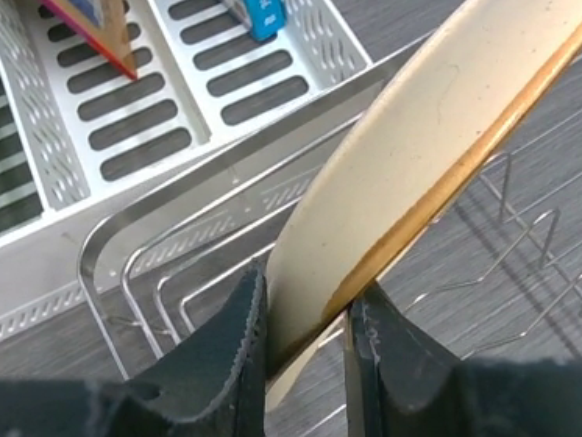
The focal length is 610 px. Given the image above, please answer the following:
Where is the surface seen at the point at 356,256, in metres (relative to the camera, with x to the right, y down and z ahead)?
(0.012, 0.007, 0.115)

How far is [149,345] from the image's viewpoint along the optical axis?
0.333 m

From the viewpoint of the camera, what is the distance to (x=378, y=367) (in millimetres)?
85

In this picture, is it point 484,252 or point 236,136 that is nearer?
point 236,136

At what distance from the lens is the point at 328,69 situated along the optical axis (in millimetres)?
360

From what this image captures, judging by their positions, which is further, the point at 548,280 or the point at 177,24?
the point at 177,24

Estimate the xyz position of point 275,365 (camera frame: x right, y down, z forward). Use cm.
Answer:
(-0.3, 3.0, 12.8)

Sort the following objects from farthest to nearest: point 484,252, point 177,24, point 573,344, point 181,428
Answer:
point 177,24, point 484,252, point 573,344, point 181,428

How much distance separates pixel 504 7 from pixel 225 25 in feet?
1.036

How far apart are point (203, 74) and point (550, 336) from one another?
25.7cm

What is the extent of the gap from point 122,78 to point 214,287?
0.505 feet

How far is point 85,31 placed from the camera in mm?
345

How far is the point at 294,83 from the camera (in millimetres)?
386

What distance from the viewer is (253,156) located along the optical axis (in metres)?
0.296

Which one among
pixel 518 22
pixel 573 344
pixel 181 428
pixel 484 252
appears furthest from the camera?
pixel 484 252

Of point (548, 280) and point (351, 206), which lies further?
point (548, 280)

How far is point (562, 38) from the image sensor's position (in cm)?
10.0

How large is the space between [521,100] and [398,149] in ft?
0.086

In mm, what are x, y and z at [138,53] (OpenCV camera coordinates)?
(-100, -108, 405)

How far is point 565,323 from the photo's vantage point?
313 mm

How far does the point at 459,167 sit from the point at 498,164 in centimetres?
26.6

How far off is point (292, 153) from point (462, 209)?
0.106 metres

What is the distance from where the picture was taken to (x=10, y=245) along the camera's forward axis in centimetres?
26.9
